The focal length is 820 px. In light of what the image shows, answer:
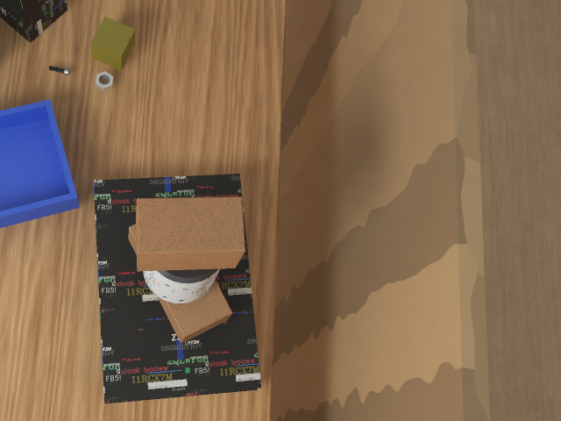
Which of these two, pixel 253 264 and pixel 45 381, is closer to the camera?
pixel 45 381

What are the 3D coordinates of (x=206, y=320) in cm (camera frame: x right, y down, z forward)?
(-7.4, 11.1, 82.5)

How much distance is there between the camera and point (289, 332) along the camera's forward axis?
1.268 metres

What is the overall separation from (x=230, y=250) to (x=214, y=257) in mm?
24

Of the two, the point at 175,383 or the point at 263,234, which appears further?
the point at 263,234

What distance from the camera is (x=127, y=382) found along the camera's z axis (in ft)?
2.767

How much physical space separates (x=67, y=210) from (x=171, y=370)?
0.216m

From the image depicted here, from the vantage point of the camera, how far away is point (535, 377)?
68.92 inches

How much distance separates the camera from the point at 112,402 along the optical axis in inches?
33.93

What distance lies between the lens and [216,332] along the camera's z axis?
0.875 meters

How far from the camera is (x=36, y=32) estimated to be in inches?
37.47

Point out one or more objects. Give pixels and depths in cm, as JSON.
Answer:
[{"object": "box", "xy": [189, 233], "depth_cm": 66.4}, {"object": "cube", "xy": [112, 43], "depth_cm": 93.8}, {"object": "nut", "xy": [104, 76], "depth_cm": 96.0}]

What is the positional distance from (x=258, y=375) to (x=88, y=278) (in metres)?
0.213

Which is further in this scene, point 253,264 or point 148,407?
point 253,264

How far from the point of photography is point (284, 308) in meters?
1.330

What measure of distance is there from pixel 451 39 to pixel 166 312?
404 mm

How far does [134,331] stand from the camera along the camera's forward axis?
859mm

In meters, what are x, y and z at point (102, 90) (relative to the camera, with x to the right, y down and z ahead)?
(-0.209, -0.140, 0.959)
